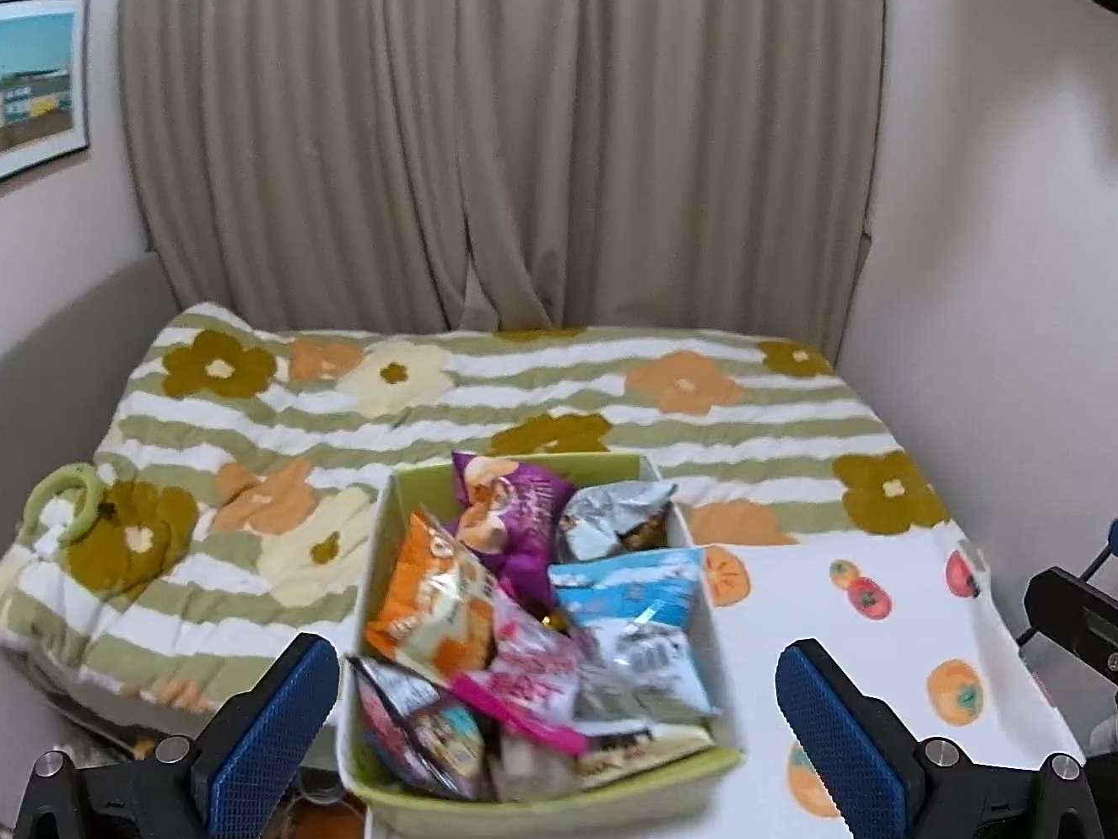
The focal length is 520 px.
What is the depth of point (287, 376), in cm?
120.8
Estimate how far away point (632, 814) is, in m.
0.340
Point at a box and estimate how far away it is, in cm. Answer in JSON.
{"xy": [674, 789], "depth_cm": 30.3}
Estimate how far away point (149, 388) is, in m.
0.966
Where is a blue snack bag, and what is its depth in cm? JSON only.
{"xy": [627, 607], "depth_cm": 35.5}
